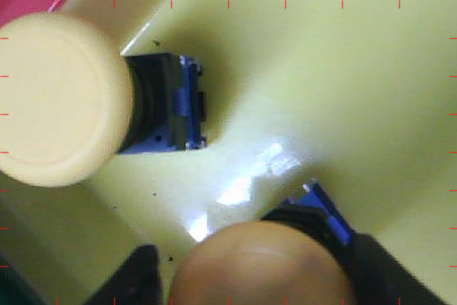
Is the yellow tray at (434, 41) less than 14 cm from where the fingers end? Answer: Yes
